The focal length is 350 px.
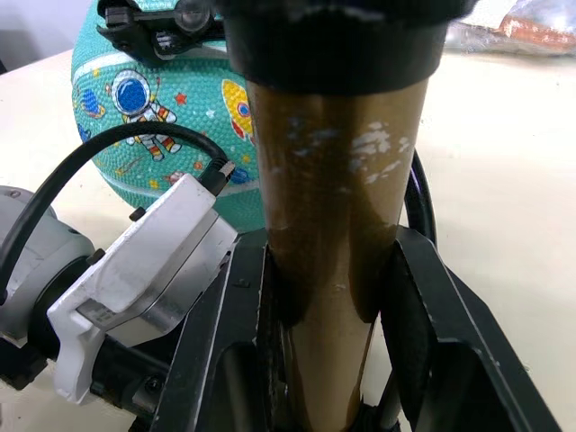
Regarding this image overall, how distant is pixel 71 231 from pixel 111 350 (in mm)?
68

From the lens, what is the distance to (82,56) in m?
0.169

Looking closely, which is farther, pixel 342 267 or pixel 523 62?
pixel 523 62

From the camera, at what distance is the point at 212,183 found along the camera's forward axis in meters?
0.130

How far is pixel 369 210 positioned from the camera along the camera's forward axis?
59 millimetres

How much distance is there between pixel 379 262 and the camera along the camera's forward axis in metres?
0.069

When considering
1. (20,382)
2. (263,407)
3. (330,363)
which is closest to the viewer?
(263,407)

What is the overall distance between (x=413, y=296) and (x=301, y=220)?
0.025 m

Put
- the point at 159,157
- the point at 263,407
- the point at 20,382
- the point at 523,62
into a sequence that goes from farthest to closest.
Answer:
the point at 523,62
the point at 159,157
the point at 20,382
the point at 263,407

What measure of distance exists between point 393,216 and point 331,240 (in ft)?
0.042

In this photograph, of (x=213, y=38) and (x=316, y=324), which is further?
(x=213, y=38)

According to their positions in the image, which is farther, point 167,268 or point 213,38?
point 213,38

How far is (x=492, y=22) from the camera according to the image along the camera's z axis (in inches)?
16.49

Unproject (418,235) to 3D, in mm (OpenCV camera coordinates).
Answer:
(29, 5, 77)

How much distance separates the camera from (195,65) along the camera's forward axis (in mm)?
151

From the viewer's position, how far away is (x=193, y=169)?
0.533 feet

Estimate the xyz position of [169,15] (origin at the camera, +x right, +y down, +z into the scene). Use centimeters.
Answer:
(-4.3, -7.3, 12.6)

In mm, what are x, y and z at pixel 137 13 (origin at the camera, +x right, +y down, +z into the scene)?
(-56, -74, 127)

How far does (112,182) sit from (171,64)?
7.2 cm

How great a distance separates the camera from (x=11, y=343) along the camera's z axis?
0.398 ft

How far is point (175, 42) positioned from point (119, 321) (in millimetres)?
104

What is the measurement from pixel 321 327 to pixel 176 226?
0.050m

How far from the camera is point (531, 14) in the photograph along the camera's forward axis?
39.7 cm
